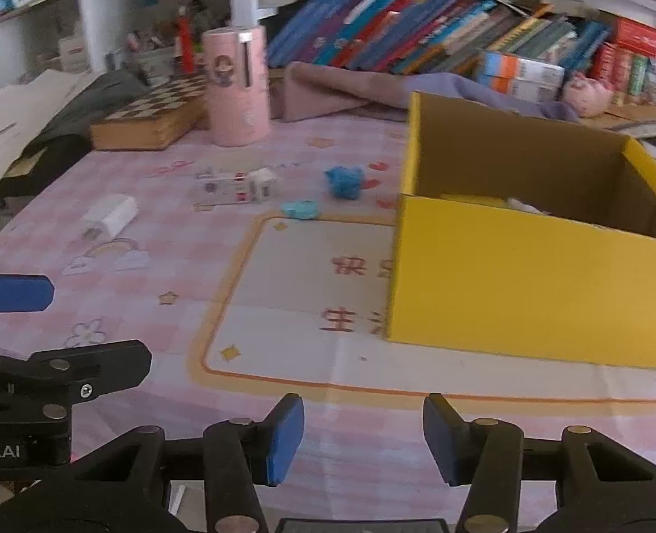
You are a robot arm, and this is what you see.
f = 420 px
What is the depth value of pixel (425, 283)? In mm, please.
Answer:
approximately 254 mm
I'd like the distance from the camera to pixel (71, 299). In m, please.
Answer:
approximately 0.335 m
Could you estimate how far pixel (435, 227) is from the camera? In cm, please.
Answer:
approximately 22.7 cm
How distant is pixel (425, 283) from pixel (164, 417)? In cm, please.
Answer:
approximately 19.4 cm
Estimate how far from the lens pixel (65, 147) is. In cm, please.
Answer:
approximately 58.5 cm
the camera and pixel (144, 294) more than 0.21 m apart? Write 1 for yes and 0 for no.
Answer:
1
